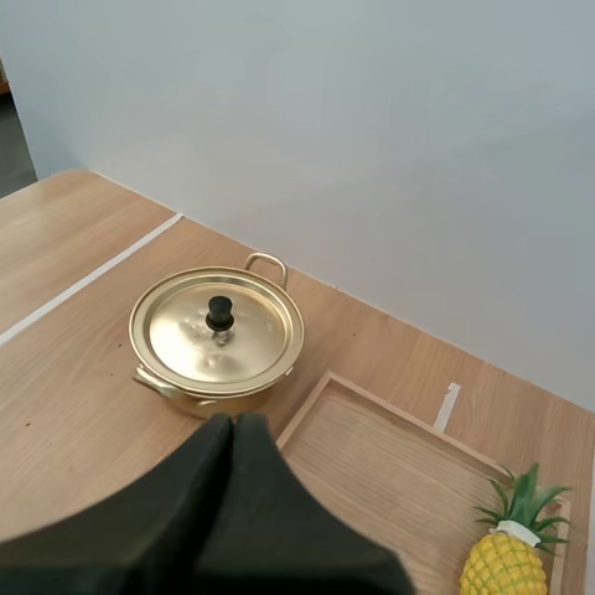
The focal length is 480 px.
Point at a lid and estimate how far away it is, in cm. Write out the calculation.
Pixel: (216, 331)
Opposite edges: (137, 352), (298, 311)
Span in the image = √((298 - 137)² + (352 - 311)²) = 166 px
True span ≈ 16.4 cm
Depth = focal length × true span / span in the image = 480 × 16.4 / 166 = 47.4 cm
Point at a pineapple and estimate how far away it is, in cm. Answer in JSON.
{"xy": [502, 564], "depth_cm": 35.2}
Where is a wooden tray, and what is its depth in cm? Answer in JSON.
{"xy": [392, 476], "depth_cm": 45.3}
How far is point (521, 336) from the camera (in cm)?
54.5
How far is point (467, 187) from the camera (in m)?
0.480
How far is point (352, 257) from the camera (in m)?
0.603
